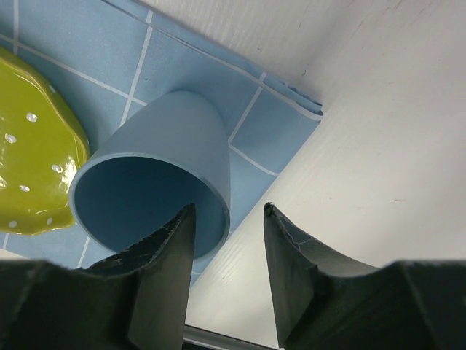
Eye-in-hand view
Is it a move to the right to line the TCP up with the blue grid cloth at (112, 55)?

No.

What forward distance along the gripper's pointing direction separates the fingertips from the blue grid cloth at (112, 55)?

10.6cm.

